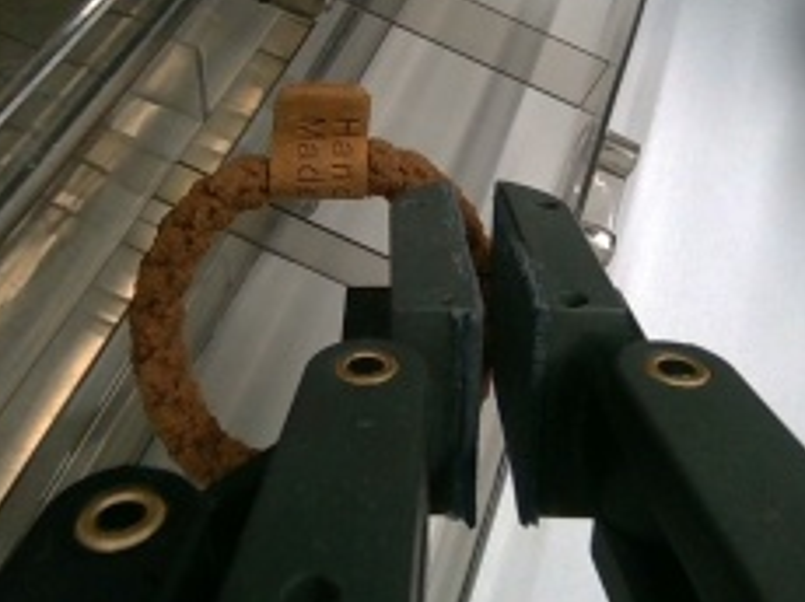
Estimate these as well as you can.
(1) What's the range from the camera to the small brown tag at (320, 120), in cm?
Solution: Its depth is about 10.1cm.
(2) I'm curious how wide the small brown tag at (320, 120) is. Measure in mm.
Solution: My estimate is 12mm.
